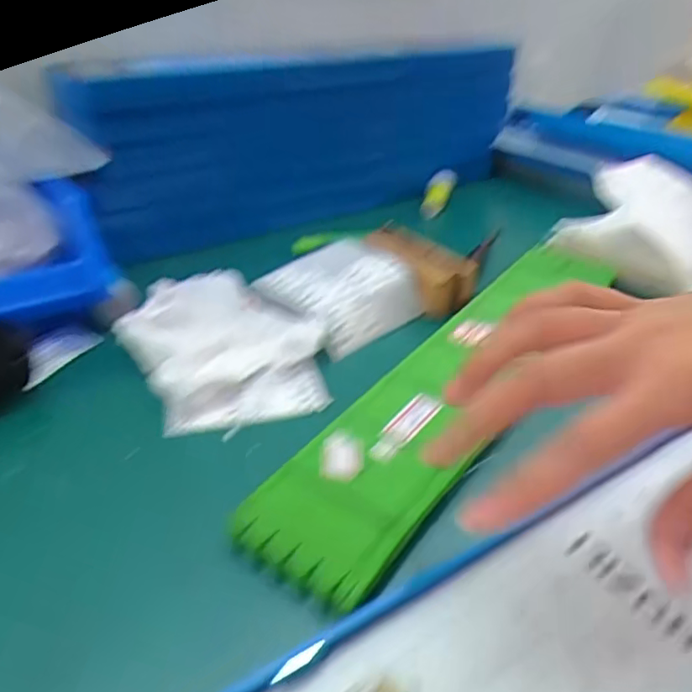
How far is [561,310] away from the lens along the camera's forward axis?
0.719 feet

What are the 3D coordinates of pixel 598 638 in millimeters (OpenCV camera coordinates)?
(91, 106, 213)

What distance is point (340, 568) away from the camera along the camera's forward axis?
0.23 metres

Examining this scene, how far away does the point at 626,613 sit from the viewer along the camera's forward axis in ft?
0.72

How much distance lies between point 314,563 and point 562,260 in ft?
1.12

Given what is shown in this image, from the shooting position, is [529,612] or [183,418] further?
[183,418]

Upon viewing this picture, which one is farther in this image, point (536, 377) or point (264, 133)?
point (264, 133)

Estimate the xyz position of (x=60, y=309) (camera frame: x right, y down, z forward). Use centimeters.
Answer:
(-18.0, -2.3, 37.0)

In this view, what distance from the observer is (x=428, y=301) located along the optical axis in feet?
1.35

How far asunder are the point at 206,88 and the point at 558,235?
307mm

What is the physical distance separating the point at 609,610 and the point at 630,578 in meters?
0.02

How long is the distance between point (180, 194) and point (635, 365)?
1.291 feet

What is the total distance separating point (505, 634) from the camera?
0.21m

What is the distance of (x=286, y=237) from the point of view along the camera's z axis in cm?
55.8

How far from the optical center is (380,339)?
38.6cm

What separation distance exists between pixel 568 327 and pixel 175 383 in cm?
20.9

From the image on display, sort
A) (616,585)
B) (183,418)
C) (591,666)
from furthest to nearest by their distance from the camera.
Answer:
(183,418) > (616,585) > (591,666)

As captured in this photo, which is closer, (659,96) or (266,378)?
(266,378)

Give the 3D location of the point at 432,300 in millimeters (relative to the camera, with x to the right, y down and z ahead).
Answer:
(60, -32, 411)

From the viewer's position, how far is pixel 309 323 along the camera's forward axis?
1.196ft

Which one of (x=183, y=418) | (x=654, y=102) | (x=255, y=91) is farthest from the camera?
(x=654, y=102)

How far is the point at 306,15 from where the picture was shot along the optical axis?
736mm

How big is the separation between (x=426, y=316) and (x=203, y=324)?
0.15 m
